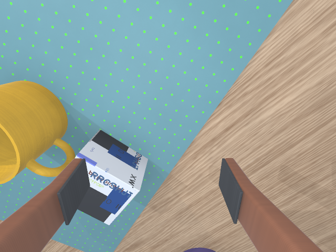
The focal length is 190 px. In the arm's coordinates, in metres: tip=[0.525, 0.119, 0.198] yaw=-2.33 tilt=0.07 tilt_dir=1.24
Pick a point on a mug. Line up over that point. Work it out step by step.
Mug: pixel (30, 129)
Going straight down, the gripper lands at: (165, 111)
Gap right in the picture ~ -0.134 m
Gap up in the picture ~ 0.000 m
Picture right, in the arm's axes = (cos(yaw), sin(yaw)) = (cos(-2.33), sin(-2.33)) = (-0.688, -0.725)
Picture up, in the arm's axes = (-sin(yaw), cos(yaw)) = (0.725, -0.688)
Move = gap right * picture right + gap up * picture up = -0.134 * (-0.688, -0.725) + 0.000 * (0.725, -0.688) = (0.092, 0.097) m
New position = tip + move = (0.525, 0.119) + (0.092, 0.097) = (0.617, 0.216) m
Length of the move = sqrt(0.092**2 + 0.097**2) = 0.134 m
Lined up before the move (within 0.02 m)? 0.134 >= 0.02, so no
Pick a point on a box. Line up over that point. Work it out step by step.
Box: pixel (110, 176)
Going straight down, the gripper lands at: (165, 111)
Gap right in the picture ~ -0.057 m
Gap up in the picture ~ -0.054 m
Picture right, in the arm's axes = (cos(yaw), sin(yaw)) = (cos(-2.33), sin(-2.33)) = (-0.688, -0.725)
Picture up, in the arm's axes = (-sin(yaw), cos(yaw)) = (0.725, -0.688)
Move = gap right * picture right + gap up * picture up = -0.057 * (-0.688, -0.725) + (-0.054) * (0.725, -0.688) = (0.000, 0.078) m
New position = tip + move = (0.525, 0.119) + (0.000, 0.078) = (0.525, 0.197) m
Length of the move = sqrt(0.000**2 + 0.078**2) = 0.078 m
Lined up before the move (within 0.02 m)? 0.078 >= 0.02, so no
